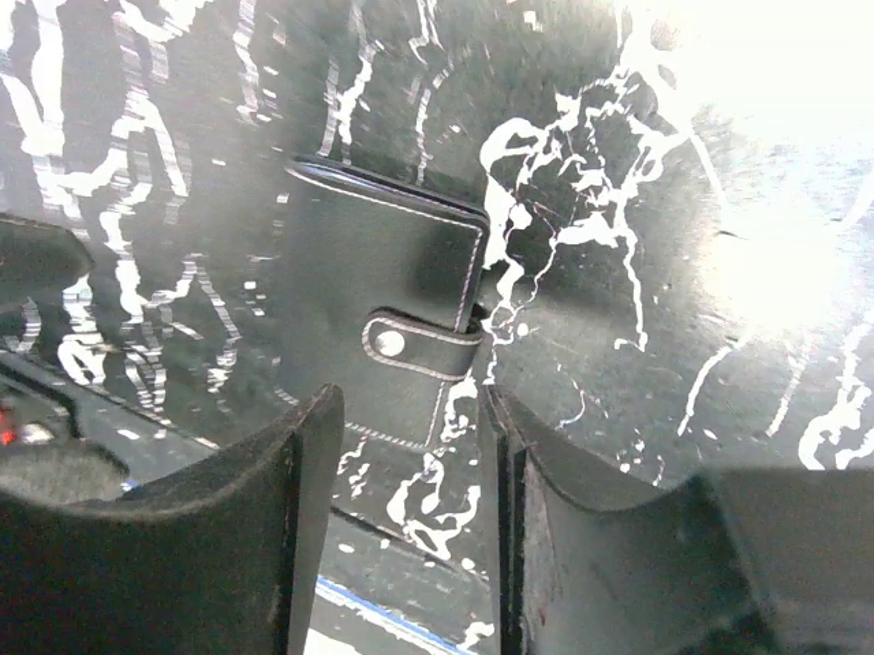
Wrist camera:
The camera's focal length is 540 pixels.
Query: Give me the side offset to the card holder at column 380, row 265, measured from the fingertips. No need to be exact. Spell it out.
Result: One centimetre left.
Query: How far into the scene is the small strap at column 402, row 341, counting from the camera? No need to be exact. Spell it out.
Result: Nineteen centimetres.
Query: What's the camera's distance to the card holder at column 380, row 265? No need to be exact. Spell it out.
Result: Nineteen centimetres.
Query: Is my end effector aligned on the small strap at column 402, row 341 inside 1 centimetre?
Result: Nope.
